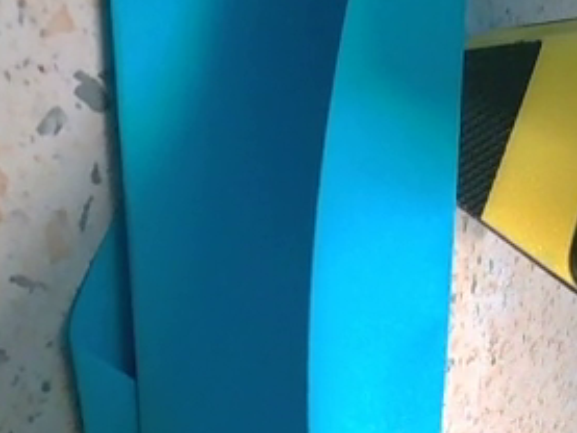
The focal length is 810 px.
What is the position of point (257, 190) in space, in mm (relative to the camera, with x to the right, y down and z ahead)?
(-3, -2, 83)

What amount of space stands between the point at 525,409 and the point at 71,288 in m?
0.172

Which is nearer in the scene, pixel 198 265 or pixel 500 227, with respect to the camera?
pixel 198 265

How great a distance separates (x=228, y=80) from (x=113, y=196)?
0.057ft

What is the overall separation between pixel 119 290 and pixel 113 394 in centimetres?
1.1

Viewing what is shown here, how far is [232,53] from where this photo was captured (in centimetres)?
8.4

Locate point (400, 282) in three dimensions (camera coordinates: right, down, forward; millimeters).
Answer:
(13, 8, 91)

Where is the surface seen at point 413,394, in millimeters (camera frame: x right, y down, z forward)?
(15, 21, 94)

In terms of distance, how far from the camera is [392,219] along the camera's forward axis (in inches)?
3.54

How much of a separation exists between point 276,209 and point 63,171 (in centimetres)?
2.1

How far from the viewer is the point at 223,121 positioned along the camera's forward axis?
84 millimetres

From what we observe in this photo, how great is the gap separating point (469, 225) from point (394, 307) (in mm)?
85

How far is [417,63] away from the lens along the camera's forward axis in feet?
0.304

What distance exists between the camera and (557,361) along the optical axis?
243 mm

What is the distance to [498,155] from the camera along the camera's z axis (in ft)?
0.442

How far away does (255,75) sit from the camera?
0.276ft

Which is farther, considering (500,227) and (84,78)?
(500,227)

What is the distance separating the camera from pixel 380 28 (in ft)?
0.290

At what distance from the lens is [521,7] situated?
0.182 m

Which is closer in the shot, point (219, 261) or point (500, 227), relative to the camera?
point (219, 261)
